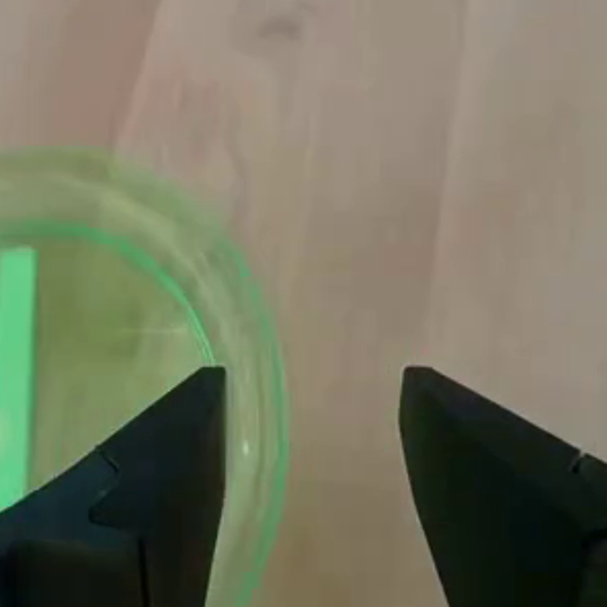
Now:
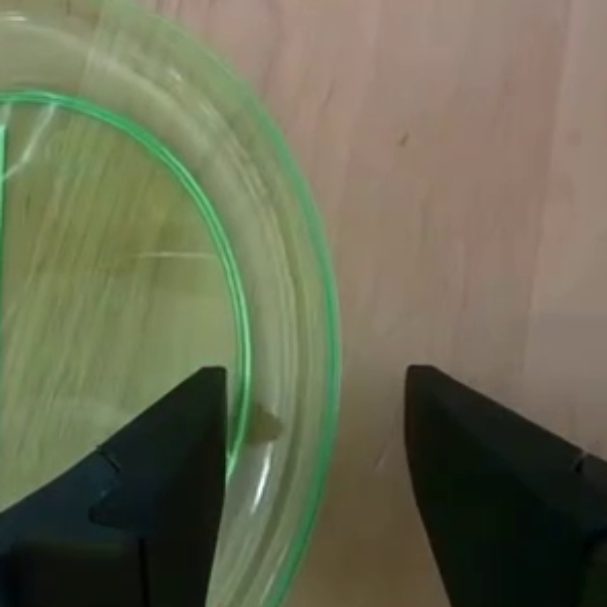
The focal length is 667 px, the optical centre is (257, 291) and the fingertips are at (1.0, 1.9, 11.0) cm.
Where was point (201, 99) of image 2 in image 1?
[187, 233]
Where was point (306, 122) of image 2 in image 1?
[263, 253]
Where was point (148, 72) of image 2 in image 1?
[147, 213]
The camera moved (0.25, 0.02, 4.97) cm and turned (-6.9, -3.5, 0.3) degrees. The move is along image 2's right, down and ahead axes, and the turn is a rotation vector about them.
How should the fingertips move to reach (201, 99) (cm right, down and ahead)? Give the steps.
Same point in image 1: (187, 233)
Lens distortion: small
Corrected for the turn = (187, 233) rotated by (6.9, 3.5, -0.3) degrees = (227, 152)
Shift in y = 152 - 99 = 53 px
Pixels from centre = 152 - 291 = -139 px
Depth = (focal length * move down - pixels from centre * move ahead) / shift = (667 * 0.02 - (-139) * 4.97) / 53 = (13.34 - (-690.83)) / 53 = 704.17 / 53 = 13.3 cm
Right of the camera = (x - centre x) * depth / focal length = (201 - 257) * 13.3 / 667 = -1.1 cm
Down from the camera = (y - centre y) * depth / focal length = (99 - 291) * 13.3 / 667 = -3.8 cm
Offset = (right, down, depth) - fingertips = (-1.1, -3.8, 13.3) - (1.0, 1.9, 11.0) = (-2.1, -5.7, 2.3) cm
Between the fingers? no
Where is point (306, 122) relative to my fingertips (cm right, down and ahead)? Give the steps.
Same point in image 1: (263, 253)
Lens distortion: small
Corrected for the turn = (263, 253) rotated by (6.9, 3.5, -0.3) degrees = (304, 171)
Shift in y = 171 - 122 = 49 px
Pixels from centre = 171 - 291 = -120 px
Depth = (focal length * move down - pixels from centre * move ahead) / shift = (667 * 0.02 - (-120) * 4.97) / 49 = (13.34 - (-596.4)) / 49 = 609.74 / 49 = 12.4 cm
Right of the camera = (x - centre x) * depth / focal length = (306 - 257) * 12.4 / 667 = 0.9 cm
Down from the camera = (y - centre y) * depth / focal length = (122 - 291) * 12.4 / 667 = -3.1 cm
Offset = (right, down, depth) - fingertips = (0.9, -3.1, 12.4) - (1.0, 1.9, 11.0) = (-0.1, -5.0, 1.4) cm
Between the fingers? no
